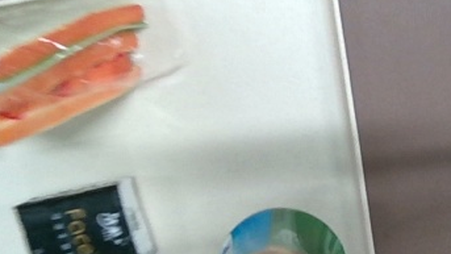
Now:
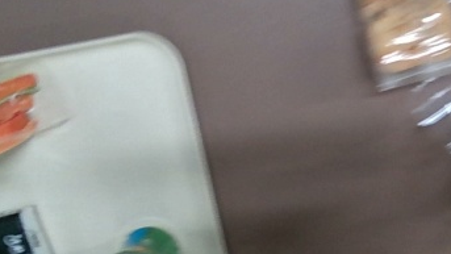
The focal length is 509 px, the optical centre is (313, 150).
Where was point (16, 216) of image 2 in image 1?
[113, 189]
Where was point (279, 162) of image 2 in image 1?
out of view
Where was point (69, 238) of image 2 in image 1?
[173, 221]
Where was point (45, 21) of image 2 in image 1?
out of view
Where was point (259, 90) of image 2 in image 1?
[433, 32]
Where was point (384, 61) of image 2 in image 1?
out of view
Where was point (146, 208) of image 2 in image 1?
[274, 186]
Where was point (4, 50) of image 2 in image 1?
out of view
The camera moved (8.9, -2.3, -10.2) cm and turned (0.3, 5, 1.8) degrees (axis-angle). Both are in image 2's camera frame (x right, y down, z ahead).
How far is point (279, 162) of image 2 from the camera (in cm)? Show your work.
Match in image 1: out of view, so can't triangulate
Depth ≈ 43.4 cm
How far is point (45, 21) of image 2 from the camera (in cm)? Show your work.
Match in image 1: out of view, so can't triangulate
Depth ≈ 40.1 cm
